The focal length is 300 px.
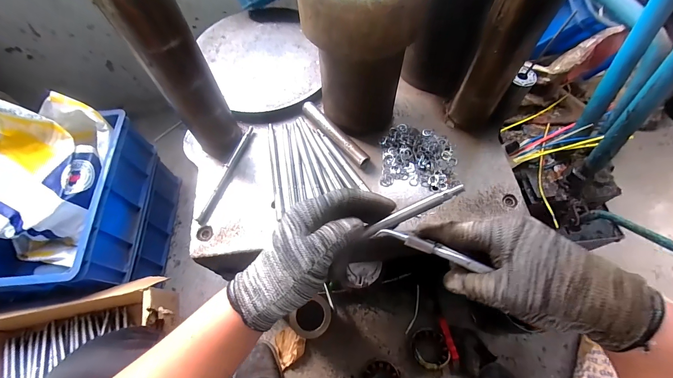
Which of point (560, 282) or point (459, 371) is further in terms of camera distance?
point (459, 371)

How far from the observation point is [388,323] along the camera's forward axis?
748mm

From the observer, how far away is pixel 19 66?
2.929 feet

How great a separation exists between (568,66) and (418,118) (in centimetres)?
30.8

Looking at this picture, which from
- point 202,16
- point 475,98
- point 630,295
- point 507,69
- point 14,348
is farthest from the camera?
point 202,16

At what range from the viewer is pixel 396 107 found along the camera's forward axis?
0.49m

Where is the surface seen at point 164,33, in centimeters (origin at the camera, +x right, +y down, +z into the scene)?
(-17.0, -15.4, 29.6)

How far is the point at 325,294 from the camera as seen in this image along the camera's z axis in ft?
2.41

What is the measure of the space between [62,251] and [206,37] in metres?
0.56

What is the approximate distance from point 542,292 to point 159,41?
15.80 inches

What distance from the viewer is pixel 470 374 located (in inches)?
26.44

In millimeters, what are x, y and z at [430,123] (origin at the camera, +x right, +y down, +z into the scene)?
(151, -104, 481)

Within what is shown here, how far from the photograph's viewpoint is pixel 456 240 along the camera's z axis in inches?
10.77

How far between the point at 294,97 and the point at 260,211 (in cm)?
19.4

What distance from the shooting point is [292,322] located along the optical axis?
63.1cm

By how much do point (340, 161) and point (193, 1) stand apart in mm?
708

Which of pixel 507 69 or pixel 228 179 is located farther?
pixel 228 179

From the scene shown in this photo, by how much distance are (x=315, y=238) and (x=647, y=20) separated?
475mm

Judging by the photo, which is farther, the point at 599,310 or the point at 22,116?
the point at 22,116

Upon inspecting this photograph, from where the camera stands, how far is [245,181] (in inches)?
17.31

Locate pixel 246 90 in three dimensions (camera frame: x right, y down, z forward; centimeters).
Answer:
(-14.8, -16.2, 49.4)

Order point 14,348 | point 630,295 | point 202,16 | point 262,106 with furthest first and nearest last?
point 202,16 → point 14,348 → point 262,106 → point 630,295

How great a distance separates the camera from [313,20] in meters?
0.32
